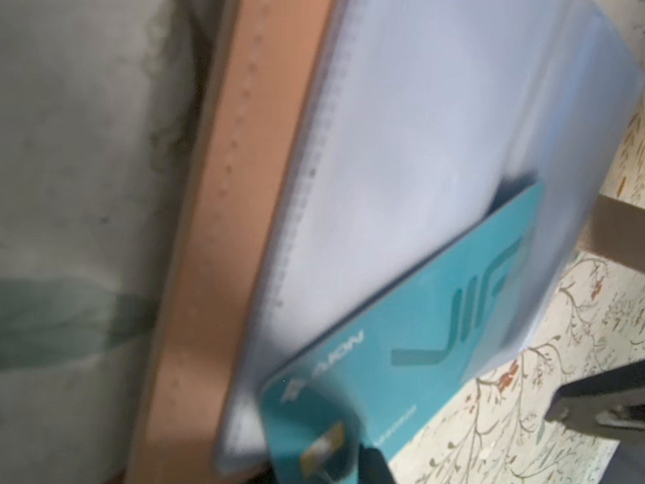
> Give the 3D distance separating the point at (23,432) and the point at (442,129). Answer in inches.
Approx. 3in
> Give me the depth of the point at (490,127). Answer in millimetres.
Approx. 90mm
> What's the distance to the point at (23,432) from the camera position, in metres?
Approx. 0.06m
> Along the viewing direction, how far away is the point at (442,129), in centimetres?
Approx. 8cm
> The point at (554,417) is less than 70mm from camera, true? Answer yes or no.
No
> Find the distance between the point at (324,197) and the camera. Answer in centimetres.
Approx. 7cm
